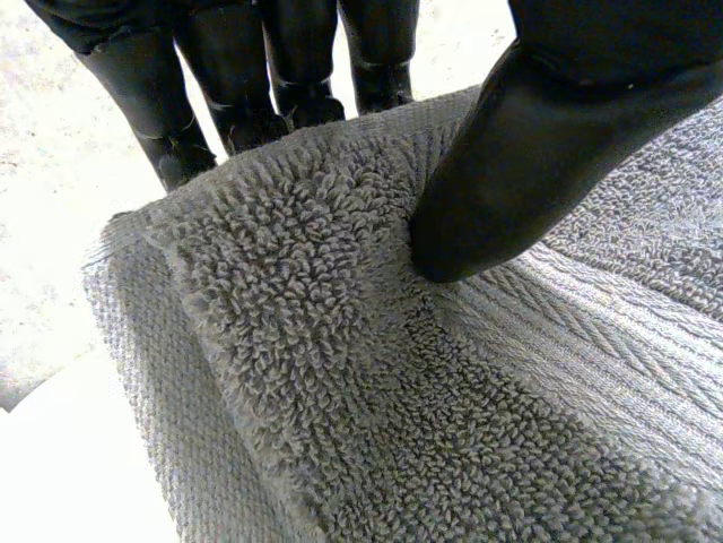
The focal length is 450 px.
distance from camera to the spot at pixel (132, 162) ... 48.3cm
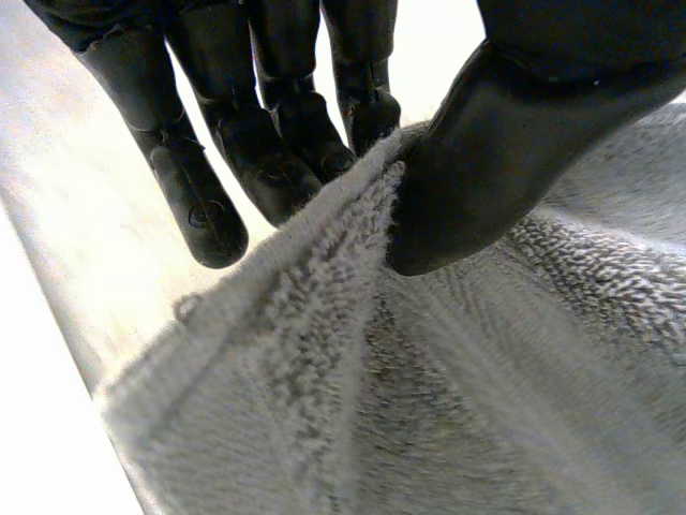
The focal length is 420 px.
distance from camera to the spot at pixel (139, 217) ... 62.3cm
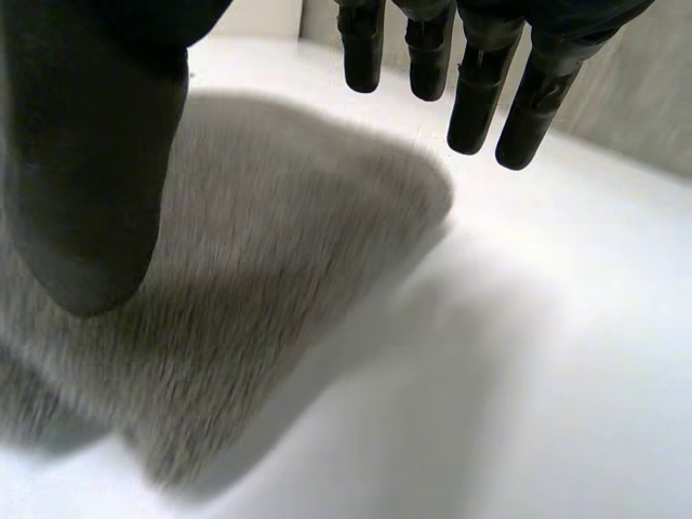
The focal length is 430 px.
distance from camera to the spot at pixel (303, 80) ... 61.8cm
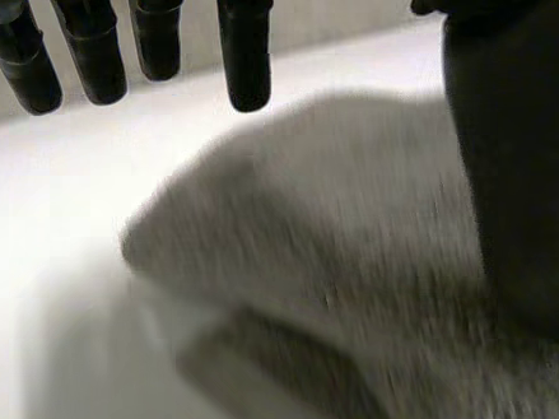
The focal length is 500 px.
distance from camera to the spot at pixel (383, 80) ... 63.4cm
